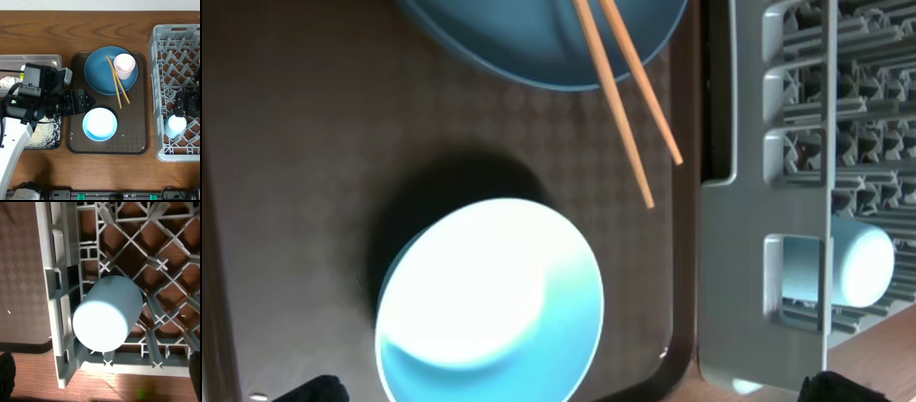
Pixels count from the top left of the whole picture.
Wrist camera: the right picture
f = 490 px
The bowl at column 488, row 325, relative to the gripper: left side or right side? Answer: left
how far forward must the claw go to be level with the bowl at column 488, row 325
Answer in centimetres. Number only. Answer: 15.2
